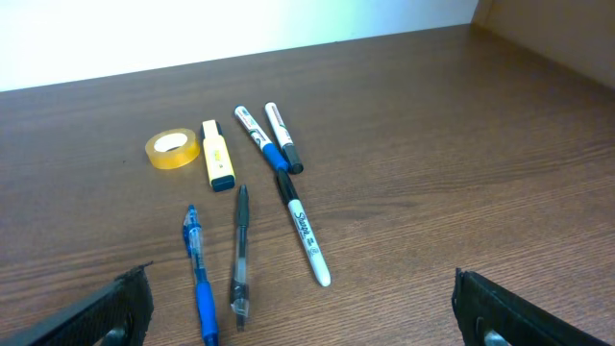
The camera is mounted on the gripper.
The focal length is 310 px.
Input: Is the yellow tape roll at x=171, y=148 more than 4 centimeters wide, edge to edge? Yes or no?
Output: yes
